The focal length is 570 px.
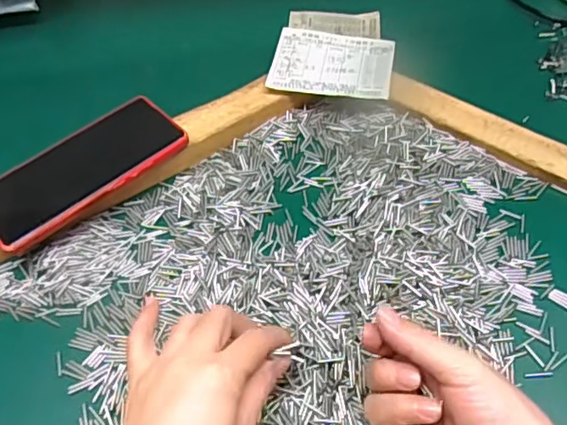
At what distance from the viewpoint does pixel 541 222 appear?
435 millimetres

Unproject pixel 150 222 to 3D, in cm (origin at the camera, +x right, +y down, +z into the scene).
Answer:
(-10.7, 0.8, 45.9)

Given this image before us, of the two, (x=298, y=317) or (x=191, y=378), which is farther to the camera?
(x=298, y=317)

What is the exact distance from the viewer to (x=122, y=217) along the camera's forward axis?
46.3 cm

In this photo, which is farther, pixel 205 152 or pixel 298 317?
pixel 205 152

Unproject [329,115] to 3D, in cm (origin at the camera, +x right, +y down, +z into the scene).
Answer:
(4.2, -8.9, 51.7)

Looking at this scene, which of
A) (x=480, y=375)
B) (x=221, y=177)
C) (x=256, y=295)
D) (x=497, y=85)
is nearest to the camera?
(x=480, y=375)

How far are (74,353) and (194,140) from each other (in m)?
0.194

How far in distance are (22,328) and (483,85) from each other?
45.6 cm

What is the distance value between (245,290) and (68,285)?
0.133m

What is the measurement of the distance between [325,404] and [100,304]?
0.589 ft

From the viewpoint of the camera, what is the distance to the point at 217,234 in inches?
17.32

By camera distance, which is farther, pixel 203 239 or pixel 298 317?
pixel 203 239

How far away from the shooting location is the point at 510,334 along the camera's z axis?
0.382 meters

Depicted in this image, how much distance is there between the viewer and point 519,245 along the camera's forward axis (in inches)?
16.74

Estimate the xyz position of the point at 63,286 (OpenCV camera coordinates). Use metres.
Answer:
(-0.164, 0.055, 0.425)

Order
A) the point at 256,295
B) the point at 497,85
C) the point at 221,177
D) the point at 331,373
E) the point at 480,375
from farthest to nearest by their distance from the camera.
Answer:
1. the point at 497,85
2. the point at 221,177
3. the point at 256,295
4. the point at 331,373
5. the point at 480,375

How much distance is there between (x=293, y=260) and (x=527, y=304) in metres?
0.169

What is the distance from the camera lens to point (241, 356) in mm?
312

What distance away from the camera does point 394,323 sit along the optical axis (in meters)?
0.300

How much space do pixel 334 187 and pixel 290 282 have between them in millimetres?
99

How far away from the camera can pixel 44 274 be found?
0.431m

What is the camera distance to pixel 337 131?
506 millimetres
